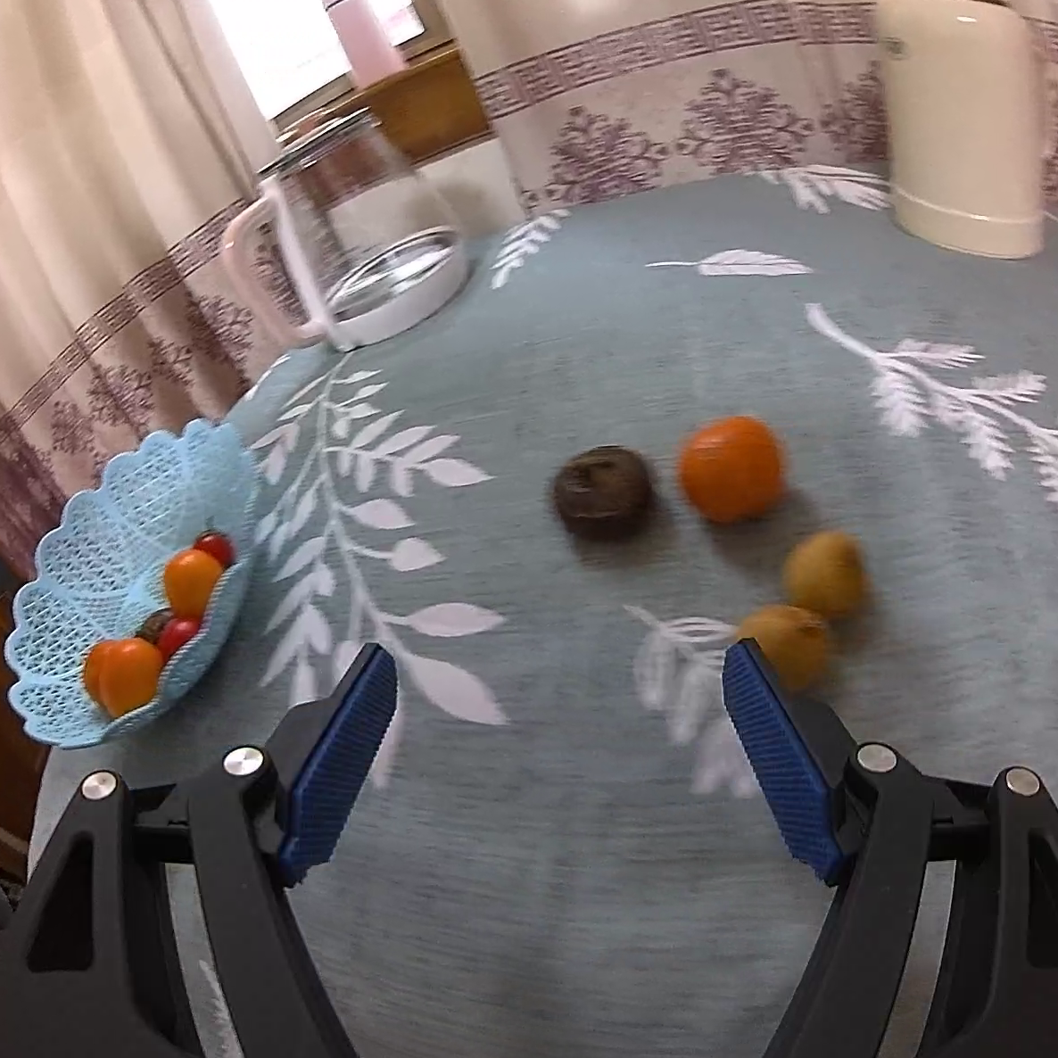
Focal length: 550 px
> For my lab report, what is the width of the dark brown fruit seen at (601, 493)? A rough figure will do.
4cm
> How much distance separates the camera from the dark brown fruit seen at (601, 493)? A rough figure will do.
20cm
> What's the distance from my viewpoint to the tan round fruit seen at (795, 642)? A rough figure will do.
14cm
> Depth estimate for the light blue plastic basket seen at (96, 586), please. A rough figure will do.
27cm
